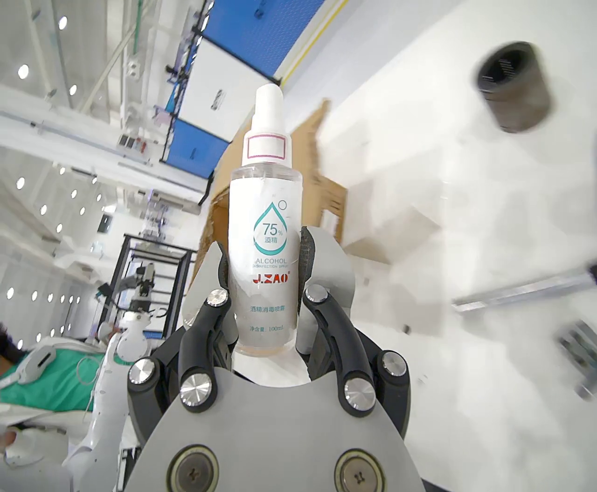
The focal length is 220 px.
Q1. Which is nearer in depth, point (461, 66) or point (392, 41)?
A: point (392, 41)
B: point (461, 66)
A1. B

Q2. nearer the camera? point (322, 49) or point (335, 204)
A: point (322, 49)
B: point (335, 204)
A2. B

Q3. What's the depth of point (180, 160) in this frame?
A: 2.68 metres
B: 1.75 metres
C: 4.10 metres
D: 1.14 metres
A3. C

